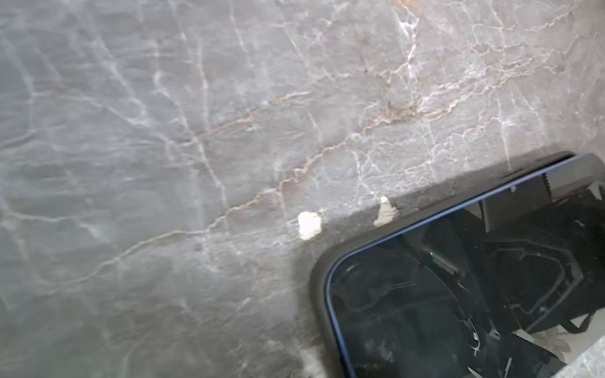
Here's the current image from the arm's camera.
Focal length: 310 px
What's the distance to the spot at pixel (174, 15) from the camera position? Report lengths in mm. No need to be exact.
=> 109 mm
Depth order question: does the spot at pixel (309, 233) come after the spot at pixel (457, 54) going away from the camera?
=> No
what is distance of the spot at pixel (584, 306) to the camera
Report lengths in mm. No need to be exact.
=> 111 mm
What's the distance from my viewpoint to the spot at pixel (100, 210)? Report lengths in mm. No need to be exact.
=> 95 mm
